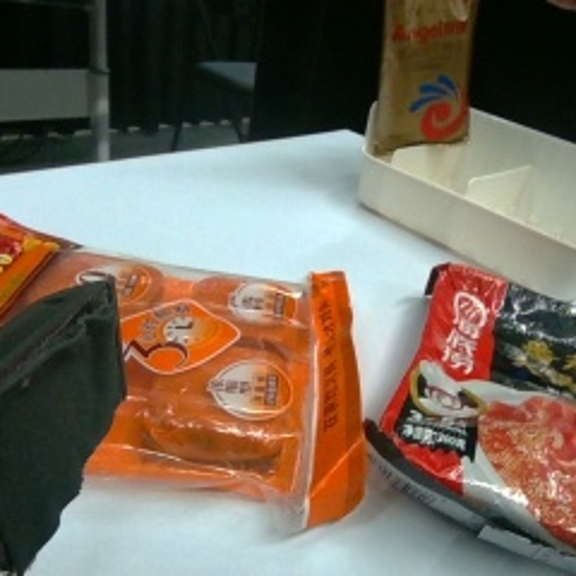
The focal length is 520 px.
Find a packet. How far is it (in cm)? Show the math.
Position in the image: (421, 111)
Opposite edges: (379, 74), (466, 80)
Apparent size = √((466 − 379)² + (80 − 74)²) = 87 px
True size ≈ 7.6 cm
Depth = focal length × true size ÷ apparent size = 520 × 7.6 ÷ 87 = 45.4 cm
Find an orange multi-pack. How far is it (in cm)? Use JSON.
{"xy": [238, 414], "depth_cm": 21.3}
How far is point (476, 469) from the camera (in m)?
0.195
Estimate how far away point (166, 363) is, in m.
0.232
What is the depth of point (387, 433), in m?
0.204
